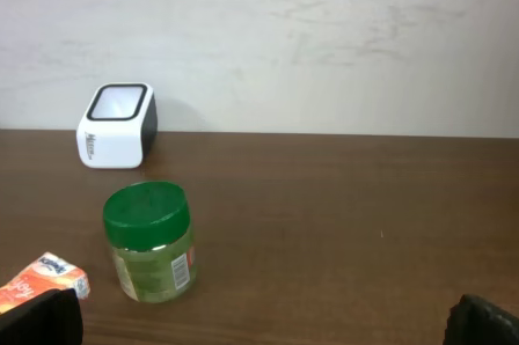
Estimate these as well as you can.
Right or left: which direction should I push the snack bag at (48, 274) to widen its gap from the photo's centre line? left
Which of the image's two halves, left or right, should you print if you want the jar in the print? left
Is nudging the barcode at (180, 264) to the right in the camera frame the way to close the gap between it and the gripper? yes
